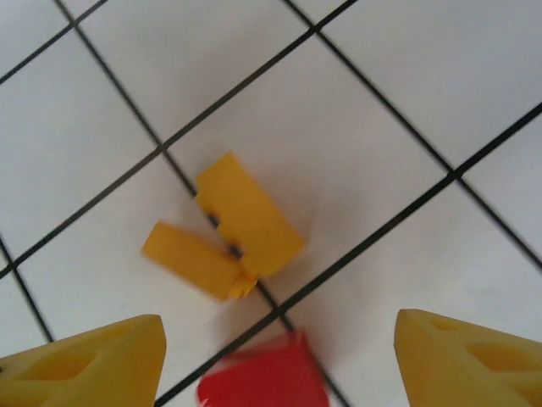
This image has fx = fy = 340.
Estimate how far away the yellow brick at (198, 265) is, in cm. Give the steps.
Physical size ≈ 1.6 cm
Endpoints: (189, 281), (211, 245)
Size in the image = √((211 - 189)² + (281 - 245)²) = 42 px
Distance = focal length · physical size / size in the image = 340 · 1.6 / 42 = 13.0 cm
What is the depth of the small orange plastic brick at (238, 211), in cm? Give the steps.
Physical size ≈ 4.8 cm
Endpoints: (205, 170), (282, 266)
Size in the image = √((282 - 205)² + (266 - 170)²) = 123 px
Distance = focal length · physical size / size in the image = 340 · 4.8 / 123 = 13.3 cm
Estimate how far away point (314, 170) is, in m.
0.159
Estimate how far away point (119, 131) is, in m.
0.178
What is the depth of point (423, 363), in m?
0.076
